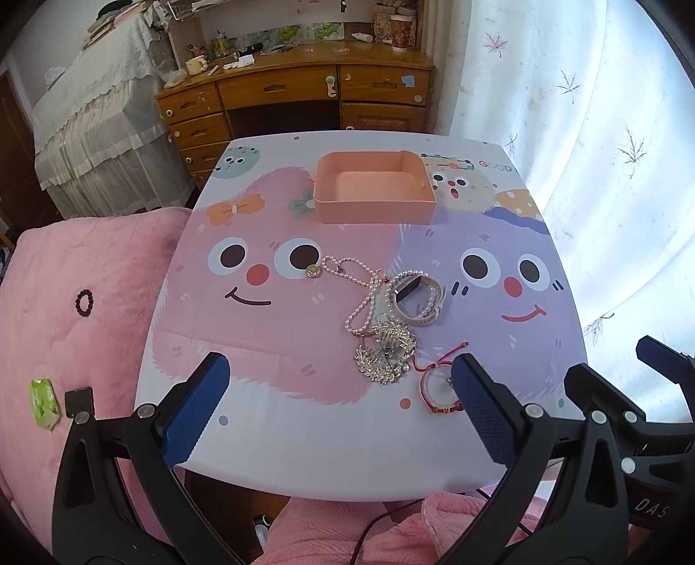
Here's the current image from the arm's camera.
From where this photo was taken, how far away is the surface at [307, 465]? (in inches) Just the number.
9.4
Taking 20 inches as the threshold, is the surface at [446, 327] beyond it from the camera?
No
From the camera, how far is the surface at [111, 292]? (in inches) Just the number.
20.0
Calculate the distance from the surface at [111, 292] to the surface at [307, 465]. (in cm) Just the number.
64.7
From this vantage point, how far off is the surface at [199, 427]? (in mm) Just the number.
76
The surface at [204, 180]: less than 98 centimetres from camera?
No
